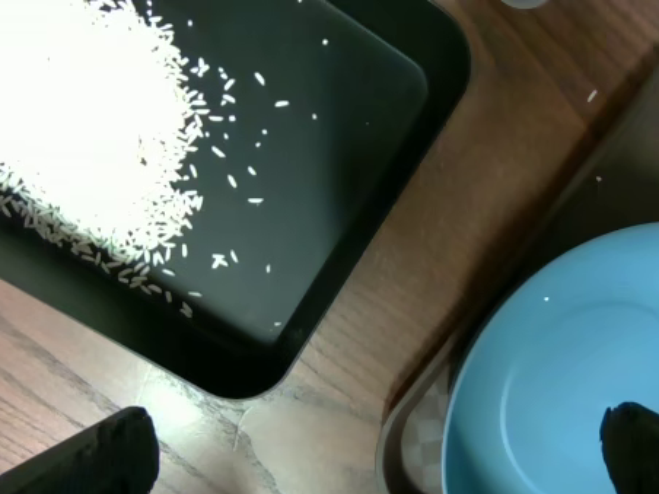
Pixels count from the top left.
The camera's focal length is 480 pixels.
Query: Q: fingertip offset to the black tray at <378, 80> in gripper frame?
Result: From the current fingertip position, the black tray at <378, 80> is reached by moving 1 millimeter right, 51 millimeters up and 173 millimeters forward.
